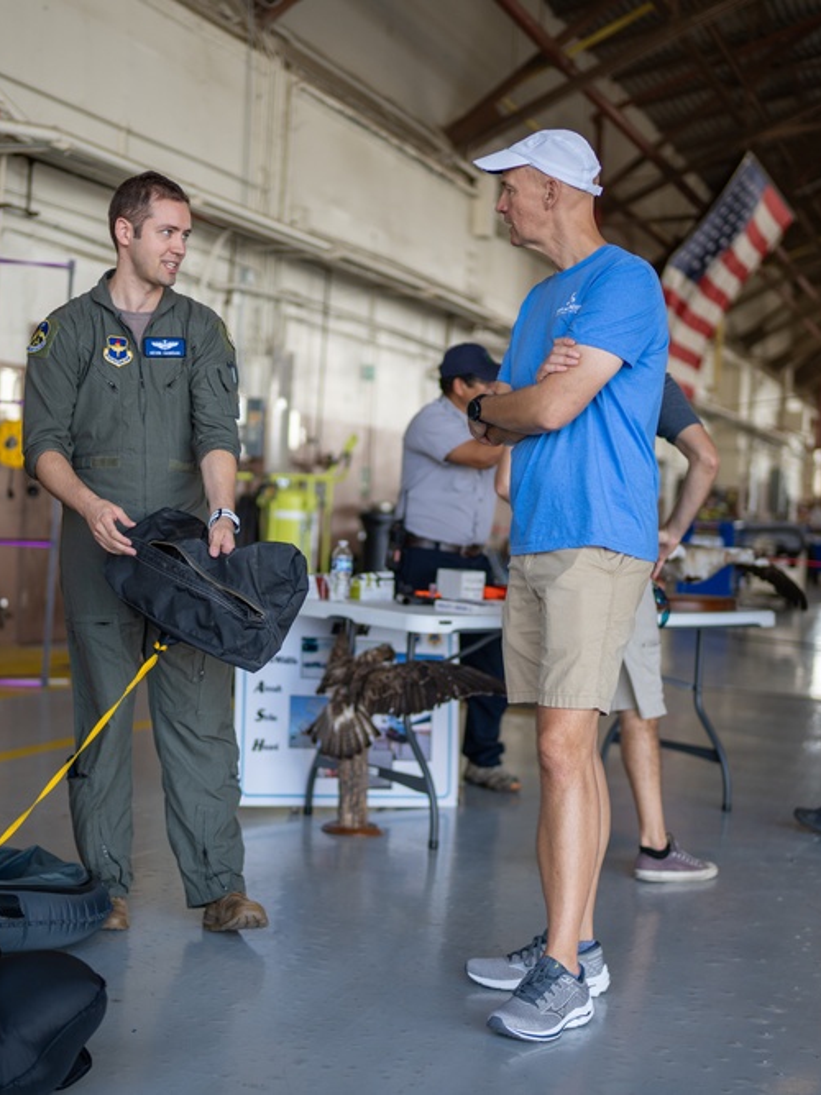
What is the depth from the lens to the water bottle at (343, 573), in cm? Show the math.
Opposite edges: (344, 539), (339, 601)
Real span across the view ≈ 20.9 cm
Span in the image = √((344 − 339)² + (601 − 539)²) = 62 px
Focal length ≈ 1380 px
Depth = focal length × real span / span in the image = 1380 × 20.9 / 62 = 465.2 cm
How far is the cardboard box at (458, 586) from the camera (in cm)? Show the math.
Opposite edges: (435, 582), (485, 586)
Real span across the view ≈ 16.9 cm
Span in the image = √((485 − 435)² + (586 − 582)²) = 50 px
Depth = focal length × real span / span in the image = 1380 × 16.9 / 50 = 466.4 cm
